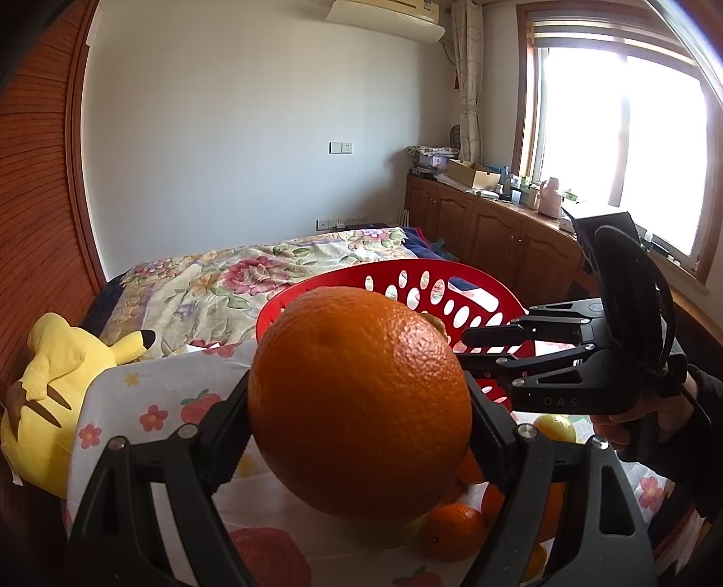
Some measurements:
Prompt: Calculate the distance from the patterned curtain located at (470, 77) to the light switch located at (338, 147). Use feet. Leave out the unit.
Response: 3.9

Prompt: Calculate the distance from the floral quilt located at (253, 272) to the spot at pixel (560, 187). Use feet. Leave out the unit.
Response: 5.5

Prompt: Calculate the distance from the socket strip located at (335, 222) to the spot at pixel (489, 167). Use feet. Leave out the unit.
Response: 4.2

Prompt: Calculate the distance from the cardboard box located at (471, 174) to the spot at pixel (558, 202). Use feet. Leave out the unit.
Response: 1.9

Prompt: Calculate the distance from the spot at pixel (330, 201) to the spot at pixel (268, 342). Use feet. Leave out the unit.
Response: 6.9

